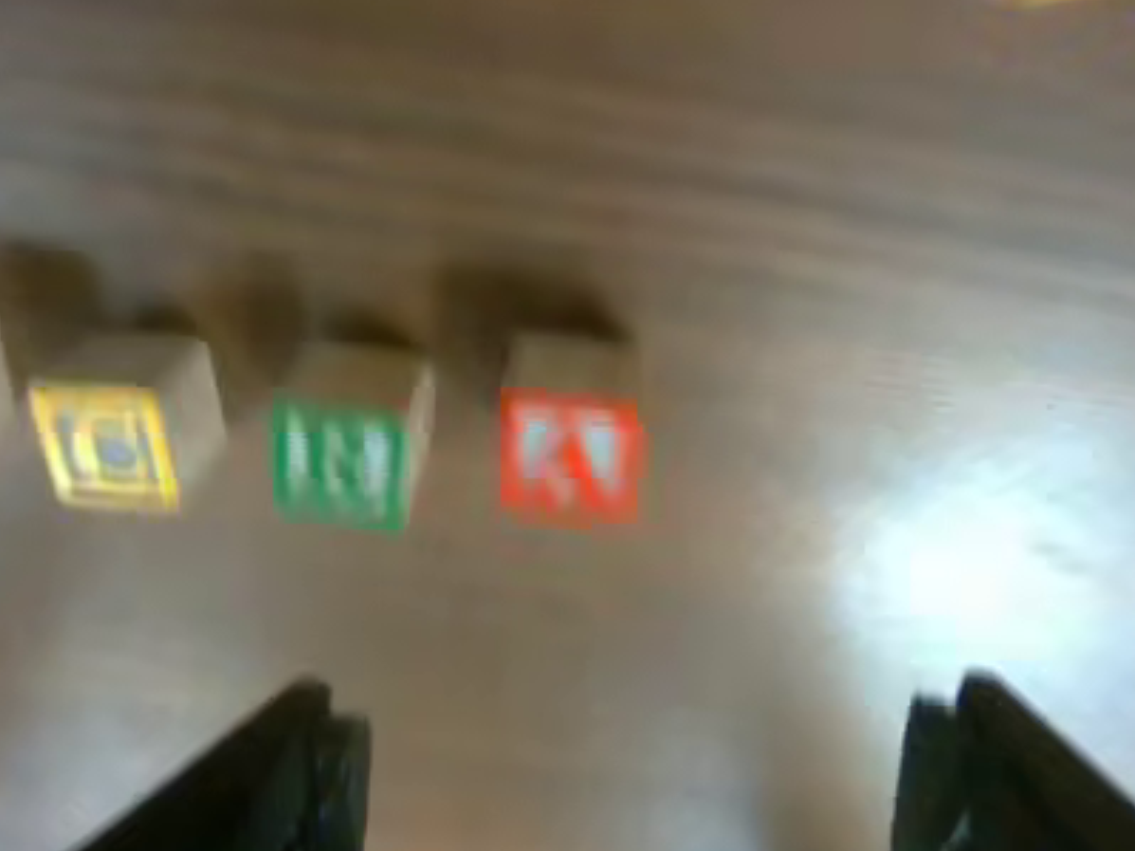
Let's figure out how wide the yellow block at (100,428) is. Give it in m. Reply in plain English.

A grasp on the yellow block at (100,428) requires a jaw opening of about 0.030 m.

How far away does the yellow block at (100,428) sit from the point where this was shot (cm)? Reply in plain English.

The range from the camera to the yellow block at (100,428) is 20.5 cm.

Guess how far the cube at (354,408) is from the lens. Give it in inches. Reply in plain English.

The camera sees the cube at (354,408) at a depth of 8.0 in.

